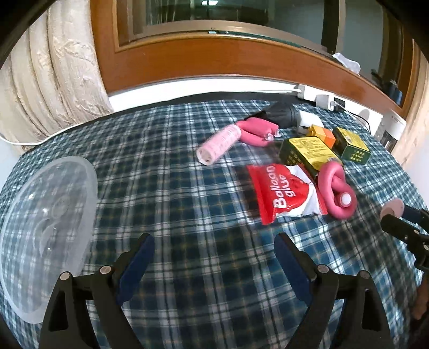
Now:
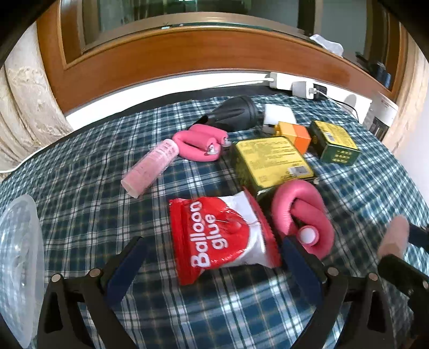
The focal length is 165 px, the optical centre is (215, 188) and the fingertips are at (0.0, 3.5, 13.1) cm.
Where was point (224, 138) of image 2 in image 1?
[277, 130]
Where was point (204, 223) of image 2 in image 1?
[278, 180]
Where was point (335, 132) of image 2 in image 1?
[352, 137]
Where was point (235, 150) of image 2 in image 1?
[289, 144]
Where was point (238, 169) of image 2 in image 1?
[292, 157]
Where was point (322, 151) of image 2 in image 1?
[343, 151]
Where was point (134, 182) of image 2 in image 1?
[213, 150]
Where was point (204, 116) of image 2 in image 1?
[256, 113]
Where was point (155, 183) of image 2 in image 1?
[222, 157]
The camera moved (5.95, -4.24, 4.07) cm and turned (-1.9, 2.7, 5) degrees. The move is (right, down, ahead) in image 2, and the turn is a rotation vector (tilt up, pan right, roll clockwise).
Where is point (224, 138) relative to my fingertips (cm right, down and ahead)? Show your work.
Match in image 1: (277, 130)
Lens distortion: too large to triangulate
Depth by eye ≈ 17.4 cm
Right of the camera = (x - centre x) * depth / focal length = (224 - 215) * 17.4 / 165 = 0.9 cm
Down from the camera = (y - centre y) * depth / focal length = (138 - 188) * 17.4 / 165 = -5.3 cm
From the fingertips = (right, down, depth) - fingertips = (0.9, -5.3, 17.4) - (0.0, 3.5, 13.1) = (0.9, -8.8, 4.3) cm
Is that point where the fingertips would close? no
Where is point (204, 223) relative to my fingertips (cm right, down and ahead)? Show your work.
Match in image 1: (278, 180)
Lens distortion: small
Without the rotation = (278, 180) rotated by (1.9, -2.7, -5) degrees = (268, 170)
Parallax in x = 268 - 204 = 64 px
Pixels from centre = 268 - 215 = 53 px
Depth = (focal length * move right - pixels from centre * move ahead) / parallax = (165 * 5.95 - 53 * 4.07) / 64 = (981.75 - 215.71) / 64 = 766.04 / 64 = 12.0 cm
Right of the camera = (x - centre x) * depth / focal length = (204 - 215) * 12.0 / 165 = -0.8 cm
Down from the camera = (y - centre y) * depth / focal length = (223 - 188) * 12.0 / 165 = 2.5 cm
From the fingertips = (right, down, depth) - fingertips = (-0.8, 2.5, 12.0) - (0.0, 3.5, 13.1) = (-0.8, -1.0, -1.1) cm
Is that point where the fingertips would close? maybe
